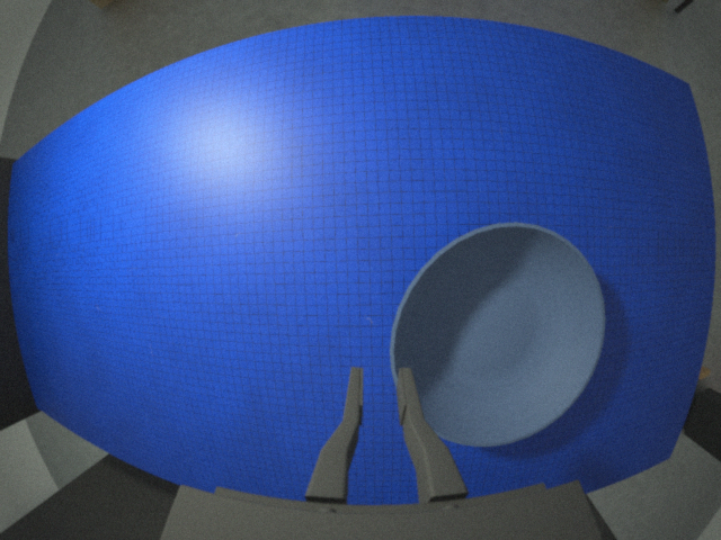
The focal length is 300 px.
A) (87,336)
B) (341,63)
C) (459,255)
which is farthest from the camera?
(87,336)

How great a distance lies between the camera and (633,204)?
0.226 metres

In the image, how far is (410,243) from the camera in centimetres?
25.7

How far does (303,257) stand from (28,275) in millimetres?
598

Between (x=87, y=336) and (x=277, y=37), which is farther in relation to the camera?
(x=87, y=336)

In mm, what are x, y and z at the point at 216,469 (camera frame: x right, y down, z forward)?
(-187, 261, 305)

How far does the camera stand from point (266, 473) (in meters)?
0.295

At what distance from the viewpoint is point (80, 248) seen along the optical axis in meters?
0.304

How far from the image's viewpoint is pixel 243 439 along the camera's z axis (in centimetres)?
29.4

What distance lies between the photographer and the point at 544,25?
3.081 feet

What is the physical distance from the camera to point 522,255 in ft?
0.753

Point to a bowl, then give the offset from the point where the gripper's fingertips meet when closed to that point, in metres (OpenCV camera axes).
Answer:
(499, 333), offset (0.117, 0.009, 0.123)

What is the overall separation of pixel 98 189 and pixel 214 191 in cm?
21.2

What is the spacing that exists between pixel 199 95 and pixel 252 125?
9.1cm

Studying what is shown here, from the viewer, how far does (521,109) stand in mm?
234

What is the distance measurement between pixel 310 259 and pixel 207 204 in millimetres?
123

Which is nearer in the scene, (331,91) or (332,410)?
(331,91)

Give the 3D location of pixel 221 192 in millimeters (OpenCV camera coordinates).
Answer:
(-138, -76, 272)
